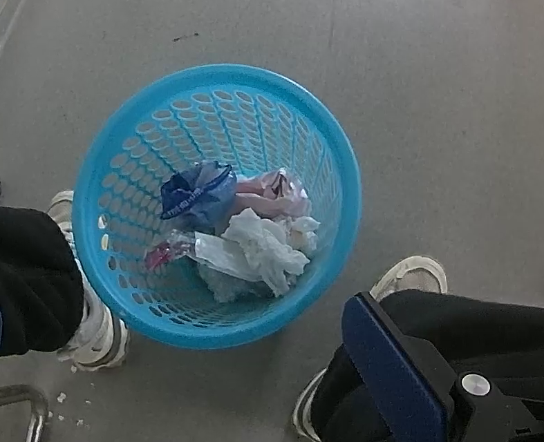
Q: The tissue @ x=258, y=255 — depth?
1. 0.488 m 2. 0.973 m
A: 1. 0.488 m
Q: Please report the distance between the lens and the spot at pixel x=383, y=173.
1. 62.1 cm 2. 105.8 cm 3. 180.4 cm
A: 1. 62.1 cm
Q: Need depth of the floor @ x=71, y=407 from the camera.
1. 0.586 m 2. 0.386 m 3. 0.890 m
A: 1. 0.586 m
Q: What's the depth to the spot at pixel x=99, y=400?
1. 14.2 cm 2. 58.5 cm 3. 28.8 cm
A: 2. 58.5 cm
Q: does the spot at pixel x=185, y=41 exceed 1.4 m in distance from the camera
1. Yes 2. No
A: 2. No
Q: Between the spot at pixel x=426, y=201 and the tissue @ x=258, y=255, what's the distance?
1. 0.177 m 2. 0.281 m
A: 2. 0.281 m
